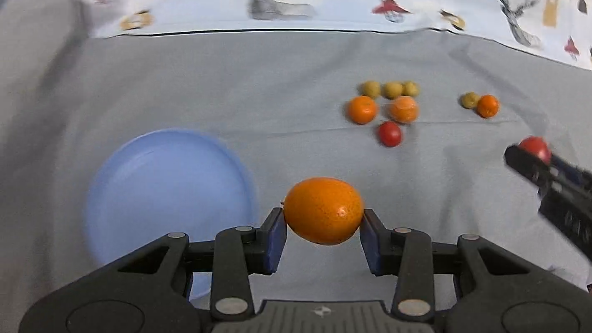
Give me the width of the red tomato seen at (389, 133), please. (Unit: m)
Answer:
Somewhere near 0.034 metres.
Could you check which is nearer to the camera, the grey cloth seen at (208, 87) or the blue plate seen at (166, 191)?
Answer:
Going with the blue plate.
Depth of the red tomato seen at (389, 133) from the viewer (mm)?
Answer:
Its depth is about 391 millimetres.
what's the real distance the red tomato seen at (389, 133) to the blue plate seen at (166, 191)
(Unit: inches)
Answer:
Just about 10.9 inches.
